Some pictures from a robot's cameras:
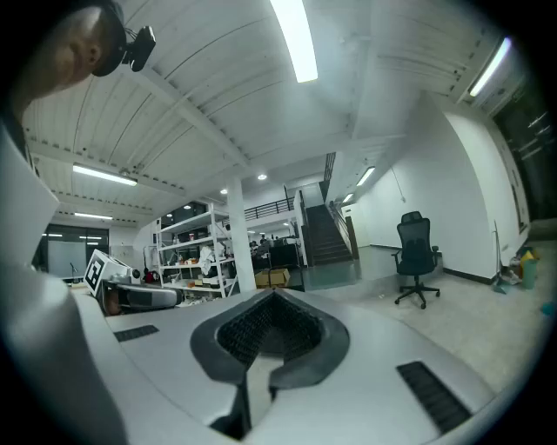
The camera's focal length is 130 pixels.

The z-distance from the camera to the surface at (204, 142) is 175 cm.
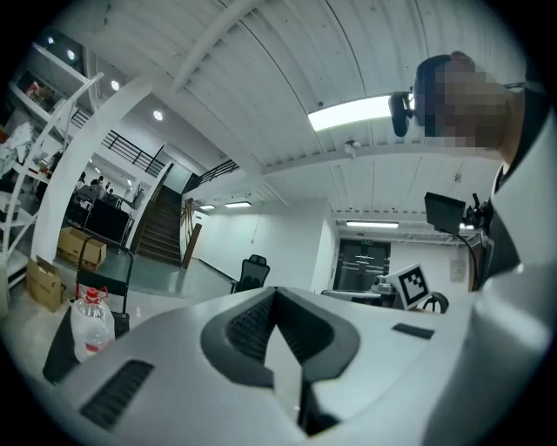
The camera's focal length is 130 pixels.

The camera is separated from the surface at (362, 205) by 276 cm.
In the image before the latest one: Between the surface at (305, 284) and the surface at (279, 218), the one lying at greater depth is the surface at (279, 218).
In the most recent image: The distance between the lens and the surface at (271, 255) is 318 cm.
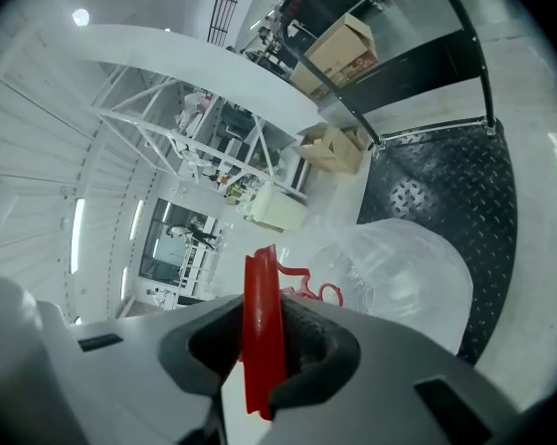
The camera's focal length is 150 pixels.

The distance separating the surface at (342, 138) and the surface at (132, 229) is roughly 500 cm.
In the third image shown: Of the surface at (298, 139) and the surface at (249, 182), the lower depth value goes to the surface at (298, 139).
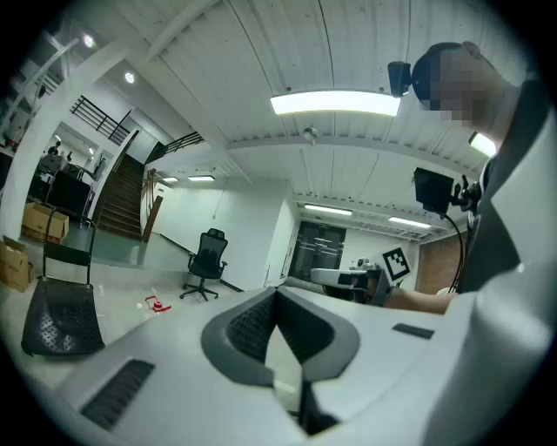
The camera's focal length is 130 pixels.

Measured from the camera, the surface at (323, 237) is 498 cm away.
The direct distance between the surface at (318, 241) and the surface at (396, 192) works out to 328 cm.
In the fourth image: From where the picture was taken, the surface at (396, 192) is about 219 cm away.
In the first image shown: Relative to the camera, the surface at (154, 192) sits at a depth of 264 cm.
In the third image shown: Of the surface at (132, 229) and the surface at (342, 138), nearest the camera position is the surface at (342, 138).
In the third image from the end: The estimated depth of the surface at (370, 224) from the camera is 258 cm.
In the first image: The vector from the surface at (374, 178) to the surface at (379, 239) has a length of 215 cm.
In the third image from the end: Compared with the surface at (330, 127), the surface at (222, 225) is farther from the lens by 386 cm.
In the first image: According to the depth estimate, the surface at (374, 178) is 345 cm from the camera.
